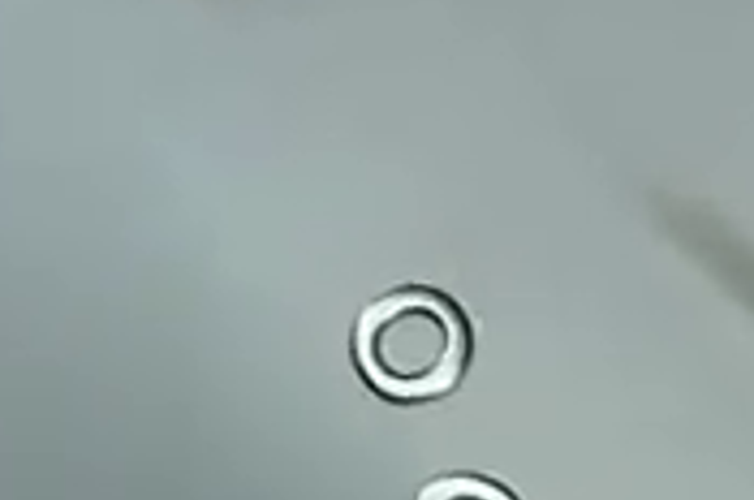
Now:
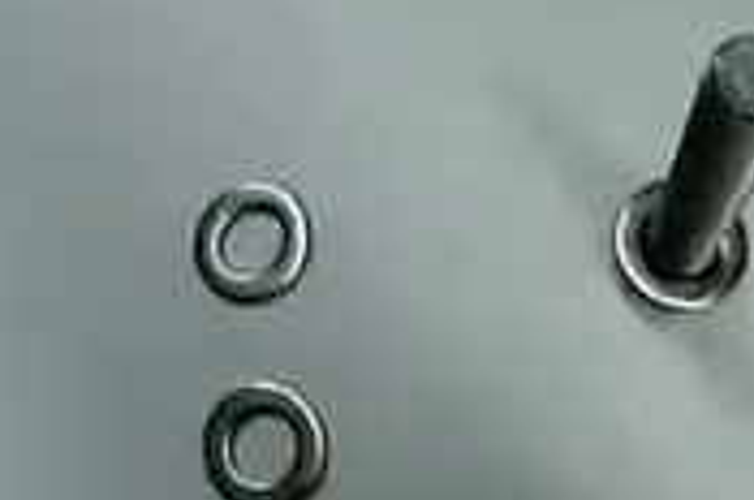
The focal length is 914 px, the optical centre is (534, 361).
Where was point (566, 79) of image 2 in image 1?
[679, 160]
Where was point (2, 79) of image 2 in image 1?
[93, 221]
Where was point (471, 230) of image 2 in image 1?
[626, 308]
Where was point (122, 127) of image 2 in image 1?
[243, 254]
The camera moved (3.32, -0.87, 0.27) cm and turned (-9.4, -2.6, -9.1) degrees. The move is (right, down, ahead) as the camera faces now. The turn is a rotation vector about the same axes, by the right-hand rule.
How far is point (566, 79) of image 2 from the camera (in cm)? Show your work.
Same point in image 1: (679, 160)
Lens distortion: too large to triangulate
Estimated depth ≈ 14.0 cm
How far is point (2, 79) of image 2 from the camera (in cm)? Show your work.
Same point in image 1: (93, 221)
Lens distortion: too large to triangulate
Estimated depth ≈ 14.3 cm
